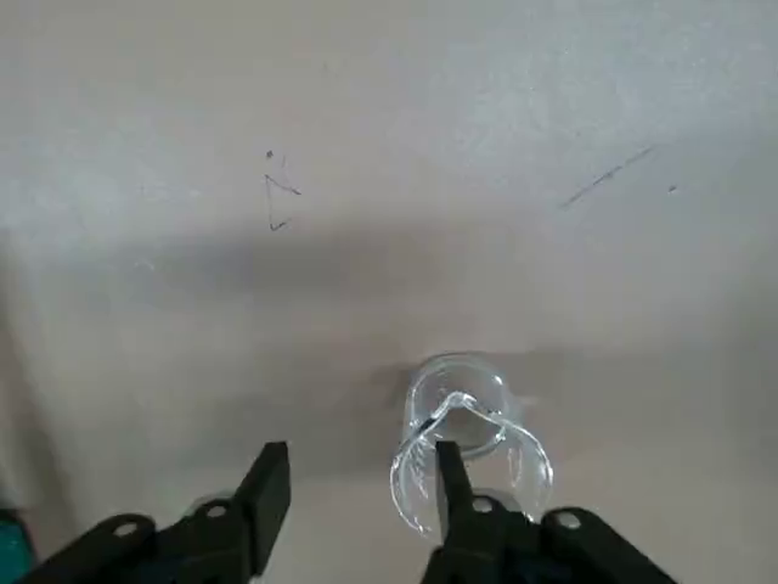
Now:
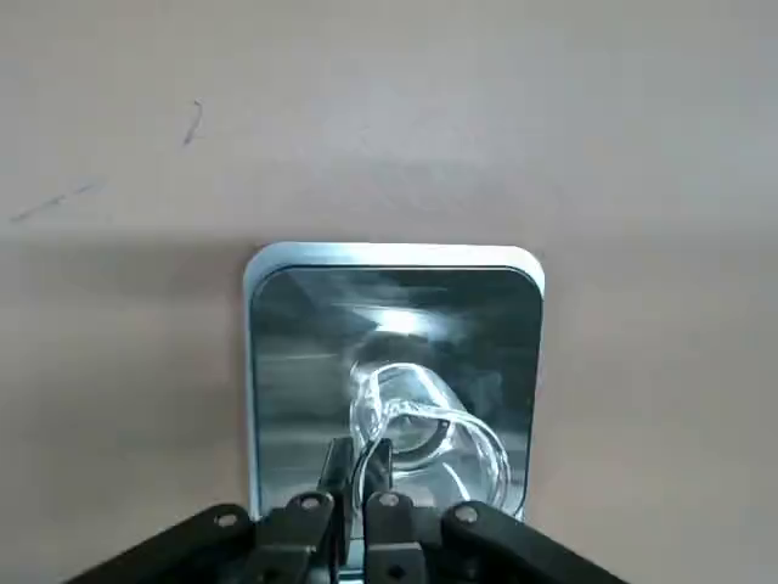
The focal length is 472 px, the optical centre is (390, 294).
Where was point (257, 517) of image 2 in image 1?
on the gripper
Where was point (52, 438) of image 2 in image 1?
[597, 458]
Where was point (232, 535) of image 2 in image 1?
on the gripper
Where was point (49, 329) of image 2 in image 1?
[601, 332]
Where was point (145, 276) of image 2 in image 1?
[721, 254]
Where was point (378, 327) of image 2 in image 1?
out of view
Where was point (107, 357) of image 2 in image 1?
[667, 359]
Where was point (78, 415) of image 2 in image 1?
[627, 430]
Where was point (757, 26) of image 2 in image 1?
out of view
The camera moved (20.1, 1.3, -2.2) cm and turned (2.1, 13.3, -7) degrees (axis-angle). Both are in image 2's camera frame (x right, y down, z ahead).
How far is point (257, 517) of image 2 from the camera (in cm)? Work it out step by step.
Match in image 1: it moves with the camera, so can't triangulate
Estimated depth ≈ 23.6 cm
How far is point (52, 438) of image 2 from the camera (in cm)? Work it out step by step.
Match in image 1: (597, 458)
Lens distortion: small
Corrected for the turn = (597, 458) rotated by (-2.1, -13.3, 7) degrees = (458, 483)
Parallax in x = 458 - 52 = 406 px
Pixels from centre = 458 - 390 = 68 px
Depth = (focal length × move right - pixels from centre × move ahead) / parallax = (472 × 20.1 - 68 × (-2.2)) / 406 = (9487.2 - (-149.6)) / 406 = 9636.8 / 406 = 23.7 cm
